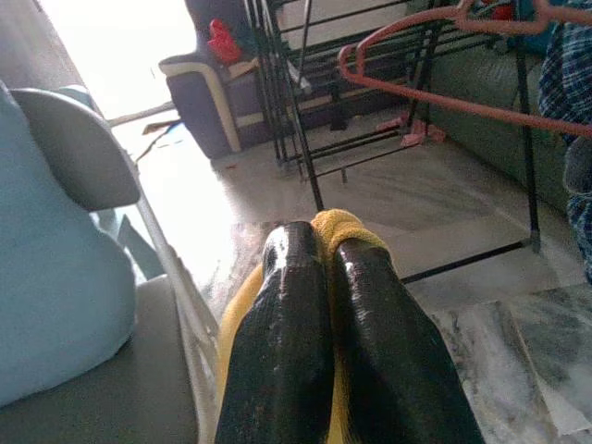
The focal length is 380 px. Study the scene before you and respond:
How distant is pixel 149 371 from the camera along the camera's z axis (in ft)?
1.64

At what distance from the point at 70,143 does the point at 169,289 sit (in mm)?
269

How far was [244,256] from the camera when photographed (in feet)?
4.11

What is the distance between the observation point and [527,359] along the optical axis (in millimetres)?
820

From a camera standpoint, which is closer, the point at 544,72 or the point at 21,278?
the point at 21,278

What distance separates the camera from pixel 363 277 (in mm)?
70

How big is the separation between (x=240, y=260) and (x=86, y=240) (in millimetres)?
776

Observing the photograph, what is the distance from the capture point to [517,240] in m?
1.09

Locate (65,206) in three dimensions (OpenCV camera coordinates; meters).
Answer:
(-0.290, -0.018, 0.463)

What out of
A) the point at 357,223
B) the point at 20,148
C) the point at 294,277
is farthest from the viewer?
the point at 20,148

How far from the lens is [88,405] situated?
1.556ft

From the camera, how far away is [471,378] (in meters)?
0.81

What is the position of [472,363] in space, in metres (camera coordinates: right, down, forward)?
(0.382, 0.316, 0.833)

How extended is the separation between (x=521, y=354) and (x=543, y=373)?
52mm

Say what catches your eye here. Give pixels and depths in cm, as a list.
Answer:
- cloth (343, 222): 9.4 cm

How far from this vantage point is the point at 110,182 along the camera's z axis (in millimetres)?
514

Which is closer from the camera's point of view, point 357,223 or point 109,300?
point 357,223

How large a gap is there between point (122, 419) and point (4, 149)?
13.47 inches
